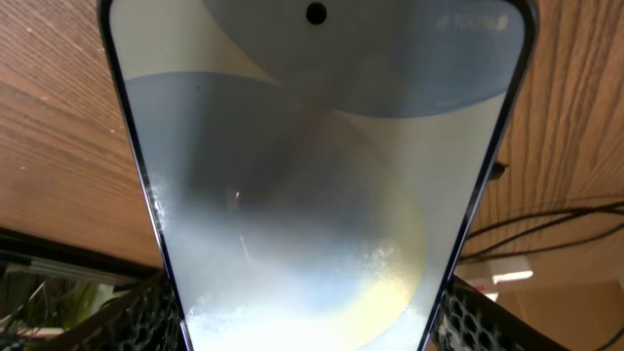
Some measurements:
Input: Find out if the point at x=497, y=101 is farther than 2 inches from the camera
Output: yes
Input: What's the difference between how far the point at x=566, y=64 is and how far the point at x=187, y=326 is from the camera, in inches? Reply in plain English.
Output: The distance from the camera to the point at x=566, y=64 exceeds that to the point at x=187, y=326 by 2.3 inches.
Input: how far apart the point at x=187, y=326 and the point at x=192, y=126
Measure in inches. Reply in plain English.
Output: The segment joining the point at x=187, y=326 and the point at x=192, y=126 has a length of 2.4 inches.
Input: Where along the depth axis is the point at x=192, y=126, counting from the camera, in inches? Reply in plain English.
Output: From the lens, the point at x=192, y=126 is about 2.6 inches away.
Input: Which one is more distant from the lens: the point at x=343, y=272 or the point at x=27, y=278? Reply in plain English.
Output: Seen from the camera, of the point at x=343, y=272 and the point at x=27, y=278 the further one is the point at x=27, y=278.
Input: Tell me how far into the scene the point at x=335, y=205 sits, measured from the camera. Measure in inches. Reply in plain English.
Output: The distance from the camera to the point at x=335, y=205 comes out to 3.0 inches.
